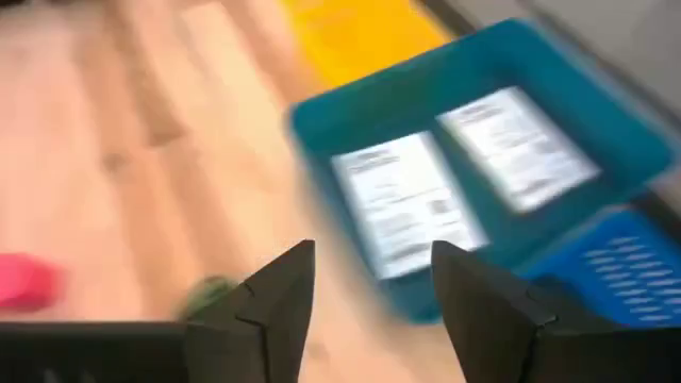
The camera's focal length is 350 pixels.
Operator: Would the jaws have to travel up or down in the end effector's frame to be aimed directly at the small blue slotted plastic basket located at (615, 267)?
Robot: Down
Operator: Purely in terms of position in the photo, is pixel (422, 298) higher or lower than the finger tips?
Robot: Lower
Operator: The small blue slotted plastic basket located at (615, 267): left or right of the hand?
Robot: Right
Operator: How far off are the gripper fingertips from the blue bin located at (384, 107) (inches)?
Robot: Roughly 9.3 in
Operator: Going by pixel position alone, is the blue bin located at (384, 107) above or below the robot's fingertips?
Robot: Above
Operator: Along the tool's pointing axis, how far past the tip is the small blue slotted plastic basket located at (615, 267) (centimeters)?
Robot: Roughly 12.8 cm
